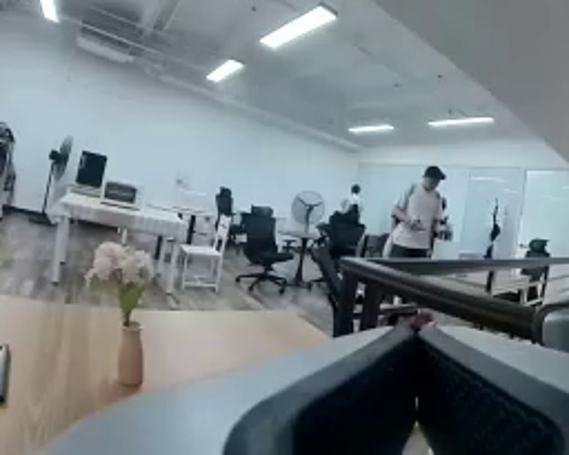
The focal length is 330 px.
Where along the depth axis is the flowers at (121, 263), counting from the camera (centimeters)? Use a full sentence.

From where the picture was taken, the flowers at (121, 263) is about 73 cm away.

Where along the depth axis is the point at (112, 25), counting from the camera (centimeters)? Use a full sentence.

From where the picture was taken, the point at (112, 25) is about 484 cm away.

Where along the depth axis is the point at (347, 236), counting from the camera (centimeters)? Use a full sentence.

From where the picture was taken, the point at (347, 236) is about 469 cm away.

Where along the depth axis is the point at (112, 209), counting from the camera (centimeters)? Use a full sentence.

From where the picture was taken, the point at (112, 209) is about 326 cm away.

Where along the depth axis is the point at (258, 263), counting from the camera (centimeters)? Use a full sentence.

From where the picture was taken, the point at (258, 263) is about 427 cm away.

Where along the depth axis is the point at (243, 29), counting from the camera (centimeters)? Use a full sentence.

From where the picture was taken, the point at (243, 29) is about 465 cm away.

Is the point at (367, 9) less than 500 cm away from where the picture was taken? Write 1 for yes and 0 for no.

1

